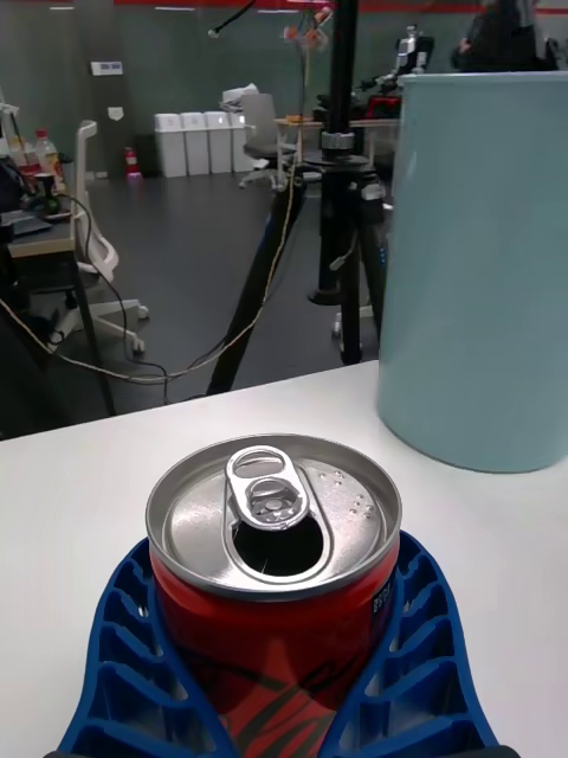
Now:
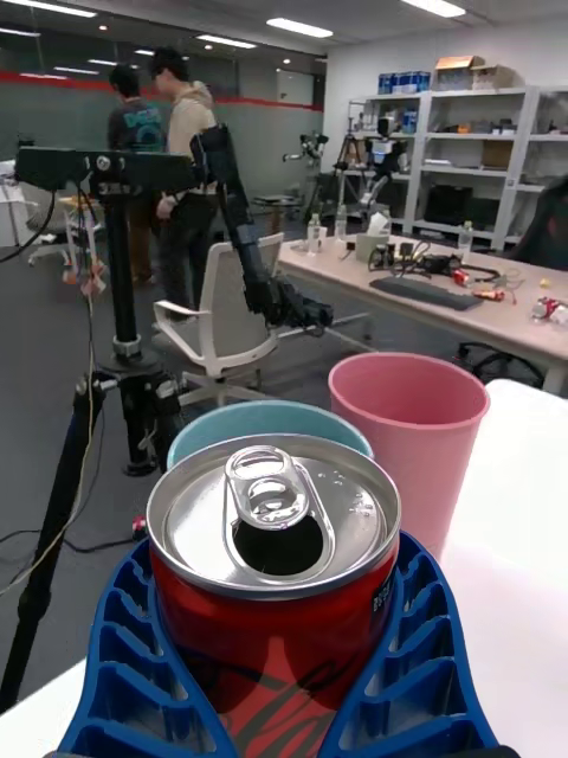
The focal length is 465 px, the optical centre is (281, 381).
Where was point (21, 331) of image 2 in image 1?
[227, 239]
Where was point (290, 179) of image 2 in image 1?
hidden
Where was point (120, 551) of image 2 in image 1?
hidden
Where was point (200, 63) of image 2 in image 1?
out of view
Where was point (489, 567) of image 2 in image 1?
out of view
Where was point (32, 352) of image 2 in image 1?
[233, 257]
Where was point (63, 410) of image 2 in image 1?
hidden
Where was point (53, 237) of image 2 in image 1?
[265, 162]
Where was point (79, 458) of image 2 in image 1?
[270, 262]
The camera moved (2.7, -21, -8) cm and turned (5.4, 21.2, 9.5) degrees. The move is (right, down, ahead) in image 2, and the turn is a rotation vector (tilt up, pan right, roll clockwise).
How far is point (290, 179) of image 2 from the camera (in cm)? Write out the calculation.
Match in image 1: hidden, so can't triangulate
Depth ≈ 764.2 cm
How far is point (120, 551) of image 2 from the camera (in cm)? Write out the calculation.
Match in image 1: hidden, so can't triangulate
Depth ≈ 159.8 cm
